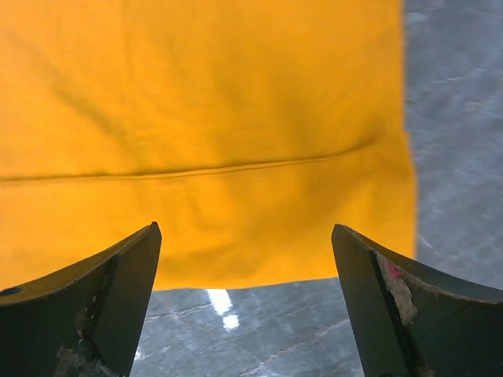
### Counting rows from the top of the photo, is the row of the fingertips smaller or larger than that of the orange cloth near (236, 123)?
The row number is larger for the fingertips.

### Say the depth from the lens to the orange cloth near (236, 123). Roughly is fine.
It's roughly 22 cm from the lens.

